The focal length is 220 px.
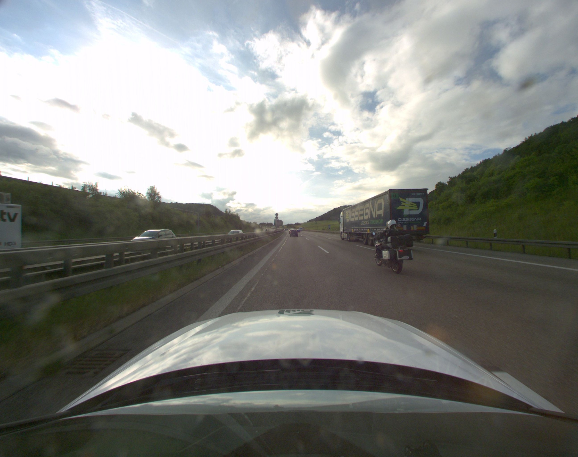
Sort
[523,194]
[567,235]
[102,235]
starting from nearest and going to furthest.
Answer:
[567,235]
[523,194]
[102,235]

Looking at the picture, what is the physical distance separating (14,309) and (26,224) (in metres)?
14.4

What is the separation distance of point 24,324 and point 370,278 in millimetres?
6834

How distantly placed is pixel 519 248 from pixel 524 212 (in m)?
9.65

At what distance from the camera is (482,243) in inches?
695

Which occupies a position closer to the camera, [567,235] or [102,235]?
[567,235]

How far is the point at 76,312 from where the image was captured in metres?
3.11

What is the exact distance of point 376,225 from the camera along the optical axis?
16575 mm

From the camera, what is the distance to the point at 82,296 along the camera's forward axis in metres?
3.31

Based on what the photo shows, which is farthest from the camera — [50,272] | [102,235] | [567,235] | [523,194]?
[102,235]

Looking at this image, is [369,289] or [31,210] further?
[31,210]

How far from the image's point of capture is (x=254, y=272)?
7717mm

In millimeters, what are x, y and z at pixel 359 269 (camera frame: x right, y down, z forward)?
(2452, 1552, 8027)

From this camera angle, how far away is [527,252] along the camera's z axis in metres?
13.1

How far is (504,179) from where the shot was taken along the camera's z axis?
27.8 metres

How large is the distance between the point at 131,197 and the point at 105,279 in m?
47.3

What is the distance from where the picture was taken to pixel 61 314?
2.99m

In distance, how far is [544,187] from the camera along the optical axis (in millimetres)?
21519

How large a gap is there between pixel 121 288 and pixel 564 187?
33683 millimetres

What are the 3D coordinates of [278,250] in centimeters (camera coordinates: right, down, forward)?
(-108, 169, 1577)

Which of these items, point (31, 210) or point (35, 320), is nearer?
point (35, 320)

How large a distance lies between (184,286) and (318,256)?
26.1 feet

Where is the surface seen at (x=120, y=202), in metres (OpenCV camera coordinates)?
(-28.64, -4.11, 36.01)
